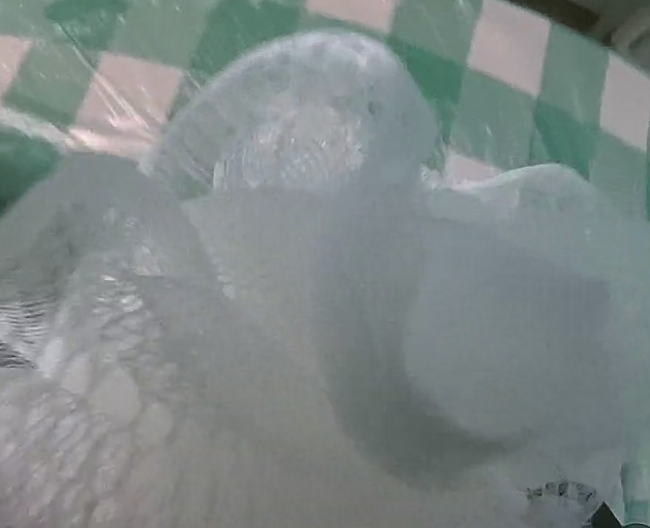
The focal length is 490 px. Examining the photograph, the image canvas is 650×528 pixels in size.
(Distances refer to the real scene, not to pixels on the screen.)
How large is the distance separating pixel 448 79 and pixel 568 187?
0.057 metres

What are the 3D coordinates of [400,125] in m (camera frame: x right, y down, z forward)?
(0.023, -0.044, 0.149)

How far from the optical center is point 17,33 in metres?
0.133

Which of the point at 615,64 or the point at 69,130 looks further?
the point at 615,64

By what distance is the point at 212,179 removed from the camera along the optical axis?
133 millimetres

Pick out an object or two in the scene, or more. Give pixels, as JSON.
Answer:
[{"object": "white mesh bath pouf", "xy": [278, 395]}]

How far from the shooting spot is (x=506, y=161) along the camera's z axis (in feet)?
0.521

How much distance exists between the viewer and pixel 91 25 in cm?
13.9

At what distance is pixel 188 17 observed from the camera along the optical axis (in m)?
0.145

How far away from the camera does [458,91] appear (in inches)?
6.21

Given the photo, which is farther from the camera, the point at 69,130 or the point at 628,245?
the point at 628,245

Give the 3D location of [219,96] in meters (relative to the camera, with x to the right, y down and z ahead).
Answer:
(-0.032, -0.051, 0.142)

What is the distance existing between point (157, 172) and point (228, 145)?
0.072ft

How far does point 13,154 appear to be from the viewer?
0.128 m

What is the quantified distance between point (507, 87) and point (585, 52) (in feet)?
0.148

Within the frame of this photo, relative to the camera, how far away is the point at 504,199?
0.503ft

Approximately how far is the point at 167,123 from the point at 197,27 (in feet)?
0.120
